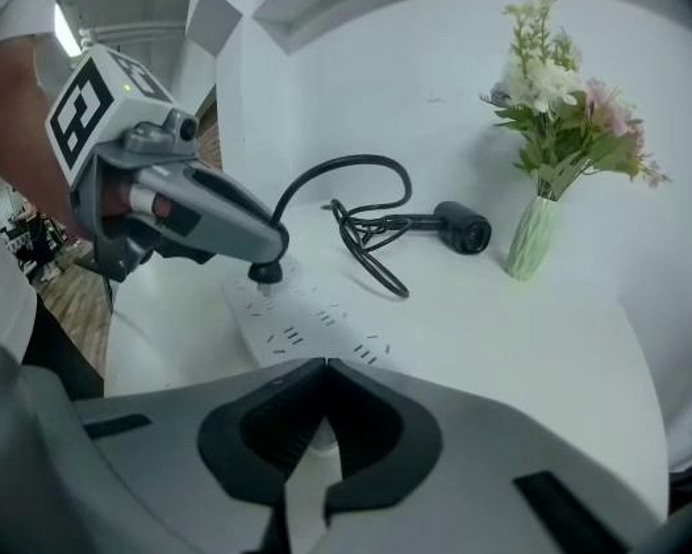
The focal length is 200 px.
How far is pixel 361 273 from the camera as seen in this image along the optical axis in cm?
27.0

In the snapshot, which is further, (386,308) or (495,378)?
(386,308)

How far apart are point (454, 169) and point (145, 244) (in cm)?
51.8

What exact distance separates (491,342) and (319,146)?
725 mm

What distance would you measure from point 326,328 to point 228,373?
8.7cm

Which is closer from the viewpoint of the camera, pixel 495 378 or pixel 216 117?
pixel 495 378

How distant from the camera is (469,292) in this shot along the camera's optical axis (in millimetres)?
239

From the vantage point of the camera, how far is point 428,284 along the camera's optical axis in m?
0.252

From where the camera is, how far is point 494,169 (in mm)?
319

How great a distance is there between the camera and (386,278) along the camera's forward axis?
10.15 inches

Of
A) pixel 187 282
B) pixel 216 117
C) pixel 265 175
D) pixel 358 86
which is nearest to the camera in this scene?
pixel 187 282

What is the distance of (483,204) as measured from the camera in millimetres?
362

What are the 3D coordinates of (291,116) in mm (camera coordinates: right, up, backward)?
(-213, 648, -642)

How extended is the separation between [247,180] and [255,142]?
153 millimetres

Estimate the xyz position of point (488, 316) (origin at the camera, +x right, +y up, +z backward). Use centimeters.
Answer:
(16.3, -4.7, -20.2)

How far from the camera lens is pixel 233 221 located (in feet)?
0.338

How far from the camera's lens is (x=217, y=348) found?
0.151m
